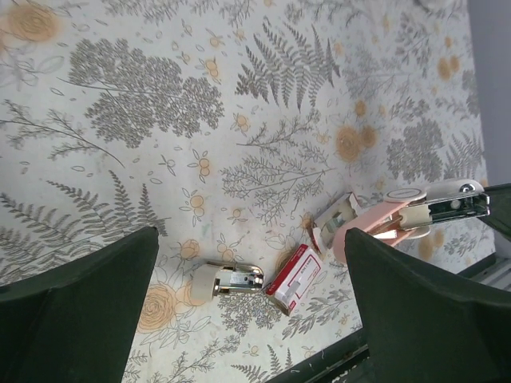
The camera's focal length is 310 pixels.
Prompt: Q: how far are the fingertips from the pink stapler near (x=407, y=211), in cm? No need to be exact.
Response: 10 centimetres

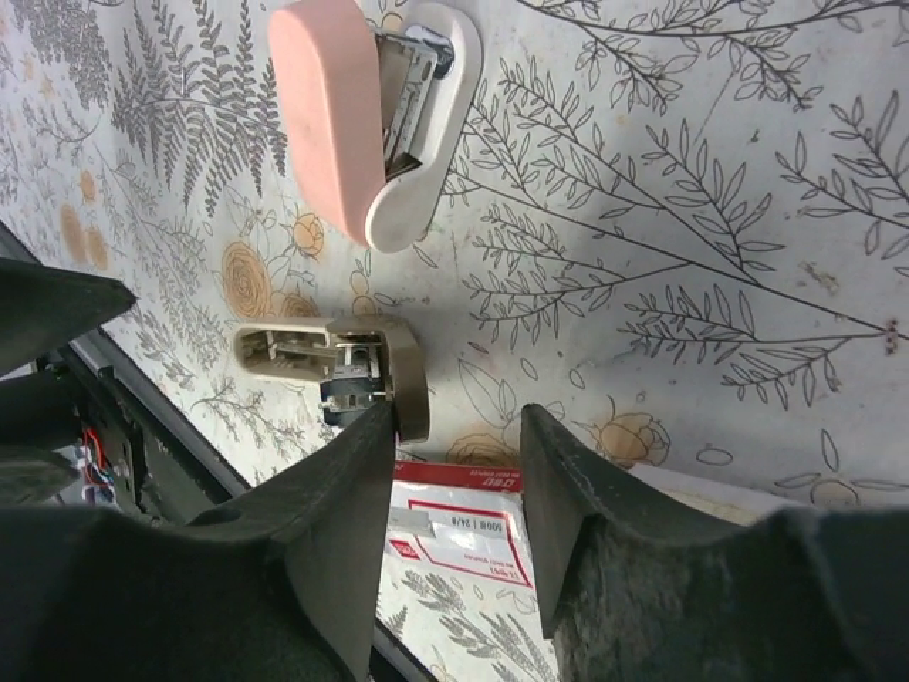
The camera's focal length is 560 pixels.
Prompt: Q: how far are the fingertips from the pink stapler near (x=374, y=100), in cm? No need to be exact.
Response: 8 centimetres

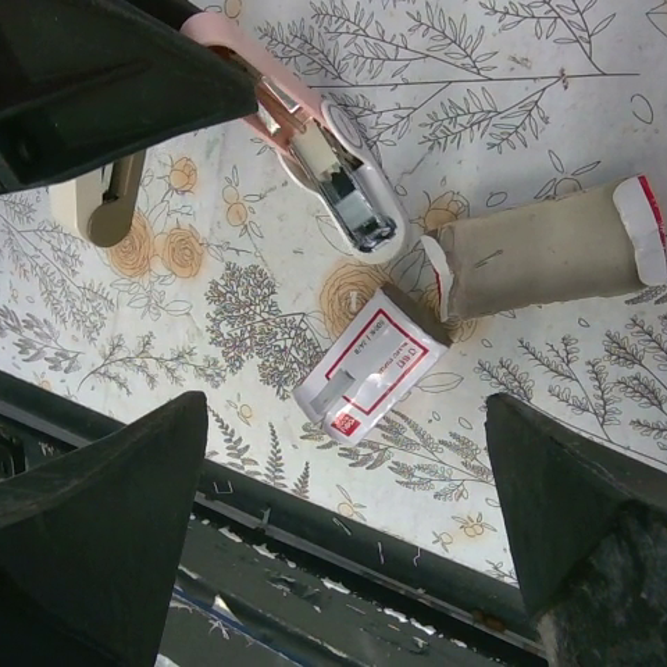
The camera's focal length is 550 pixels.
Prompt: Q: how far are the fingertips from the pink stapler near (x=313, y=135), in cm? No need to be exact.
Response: 11 centimetres

